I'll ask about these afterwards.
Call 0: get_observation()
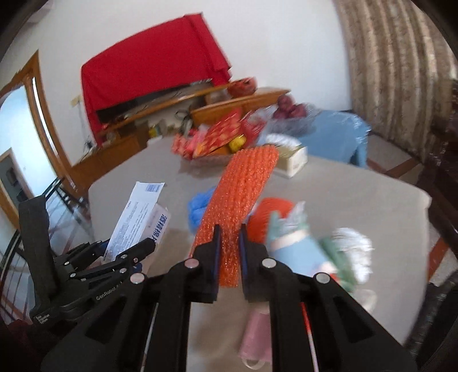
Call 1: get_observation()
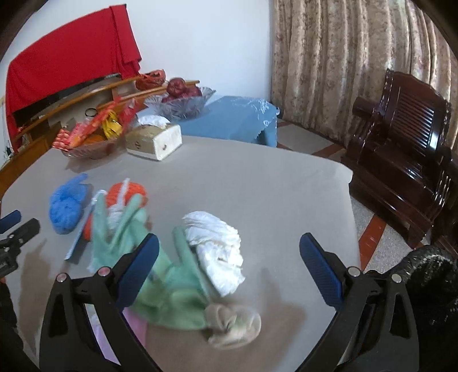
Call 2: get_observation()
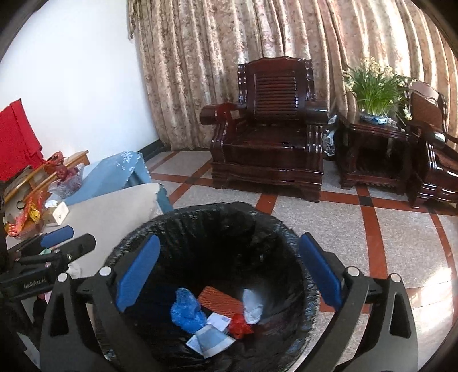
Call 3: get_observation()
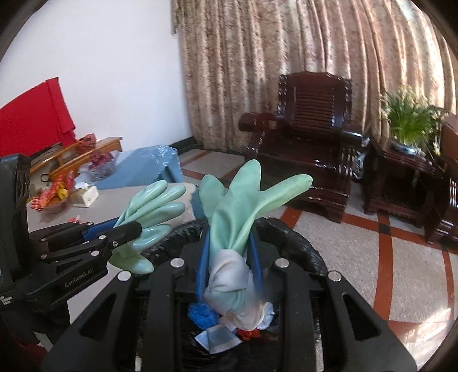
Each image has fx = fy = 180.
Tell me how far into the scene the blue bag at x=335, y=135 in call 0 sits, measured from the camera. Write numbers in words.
Twenty-three inches.

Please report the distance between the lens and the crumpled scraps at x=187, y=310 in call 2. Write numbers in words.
Thirteen inches.

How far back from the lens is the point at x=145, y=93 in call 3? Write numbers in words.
Seventy-three inches.

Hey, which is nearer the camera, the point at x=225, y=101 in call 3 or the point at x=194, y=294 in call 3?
The point at x=194, y=294 in call 3.

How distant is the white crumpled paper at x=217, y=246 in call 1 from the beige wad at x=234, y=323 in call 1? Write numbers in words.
Three inches.

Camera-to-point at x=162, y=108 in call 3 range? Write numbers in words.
Eighty-five inches.

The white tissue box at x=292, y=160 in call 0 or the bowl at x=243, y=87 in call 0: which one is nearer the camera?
The white tissue box.

